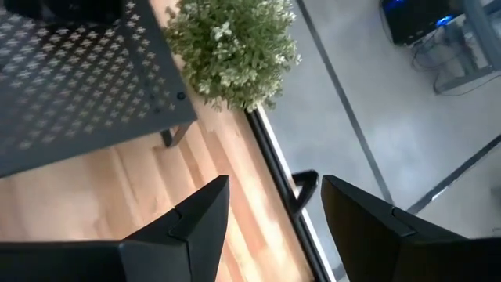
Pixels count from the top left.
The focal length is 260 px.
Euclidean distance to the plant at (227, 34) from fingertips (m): 0.238
